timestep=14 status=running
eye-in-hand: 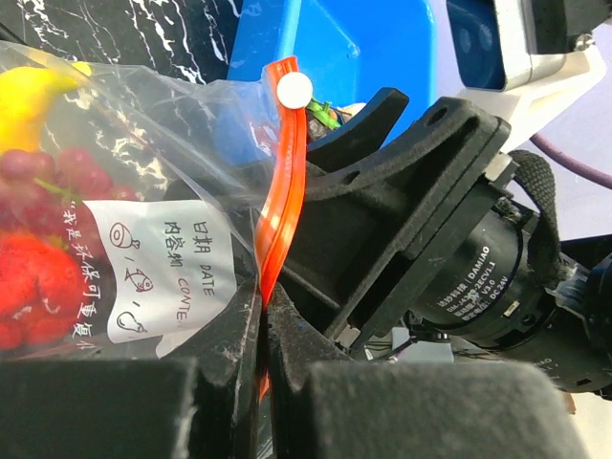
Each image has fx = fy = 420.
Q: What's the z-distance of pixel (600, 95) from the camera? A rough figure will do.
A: 0.63 meters
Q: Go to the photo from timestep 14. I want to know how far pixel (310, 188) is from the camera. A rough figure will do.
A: 0.14 meters
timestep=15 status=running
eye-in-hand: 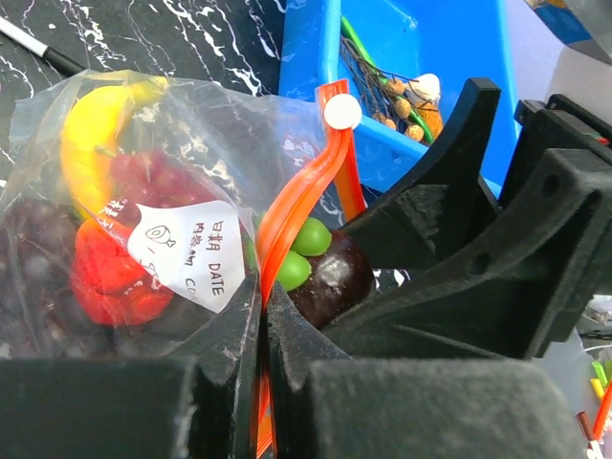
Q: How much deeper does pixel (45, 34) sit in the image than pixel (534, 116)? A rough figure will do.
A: 0.15 meters
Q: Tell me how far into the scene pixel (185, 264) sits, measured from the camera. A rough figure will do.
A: 0.15 meters
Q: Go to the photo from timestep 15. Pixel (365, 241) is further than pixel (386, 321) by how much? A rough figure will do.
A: 0.06 meters
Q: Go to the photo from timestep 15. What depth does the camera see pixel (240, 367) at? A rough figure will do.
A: 0.07 meters
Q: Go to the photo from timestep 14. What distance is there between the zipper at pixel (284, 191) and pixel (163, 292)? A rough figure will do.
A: 0.06 meters
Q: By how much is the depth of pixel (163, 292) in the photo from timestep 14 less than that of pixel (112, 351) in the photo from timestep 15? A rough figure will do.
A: 0.04 meters
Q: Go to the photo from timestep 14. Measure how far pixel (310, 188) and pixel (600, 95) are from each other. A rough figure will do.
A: 0.67 meters
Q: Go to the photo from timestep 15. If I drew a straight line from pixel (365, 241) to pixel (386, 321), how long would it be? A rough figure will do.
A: 0.07 meters
